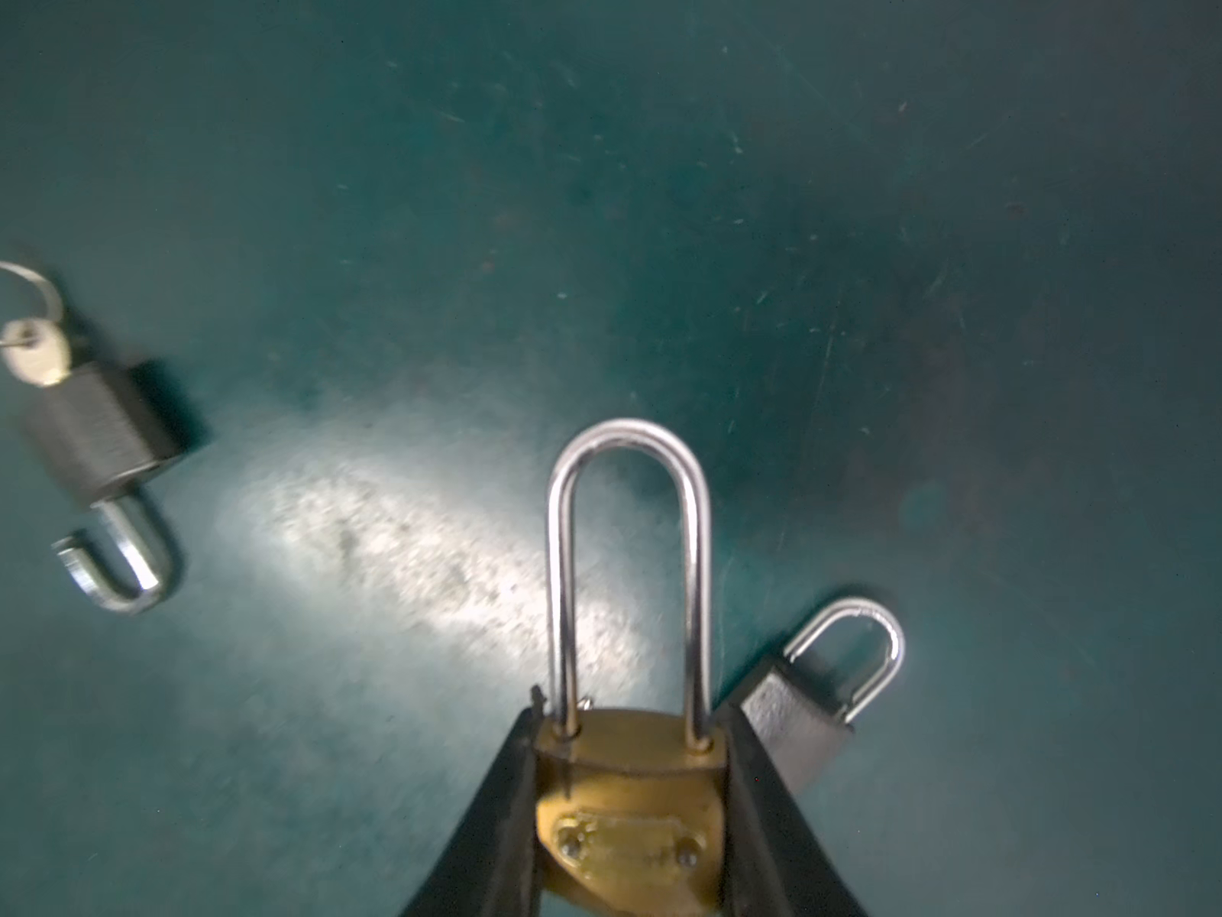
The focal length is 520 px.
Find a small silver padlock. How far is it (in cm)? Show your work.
Position in the image: (800, 730)
Opposite edges: (785, 646), (854, 716)
Apparent size = √((854 − 785)² + (716 − 646)²) = 98 px
Actual size ≈ 2.8 cm
Depth = focal length × actual size / apparent size = 520 × 2.8 / 98 = 14.9 cm
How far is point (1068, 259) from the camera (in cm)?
12.8
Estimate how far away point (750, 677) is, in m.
0.15
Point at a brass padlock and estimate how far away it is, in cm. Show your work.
Position in the image: (632, 769)
Opposite edges: (551, 665), (709, 668)
Apparent size = √((709 − 551)² + (668 − 665)²) = 158 px
Actual size ≈ 2.5 cm
Depth = focal length × actual size / apparent size = 520 × 2.5 / 158 = 8.2 cm
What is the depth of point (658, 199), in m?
0.13
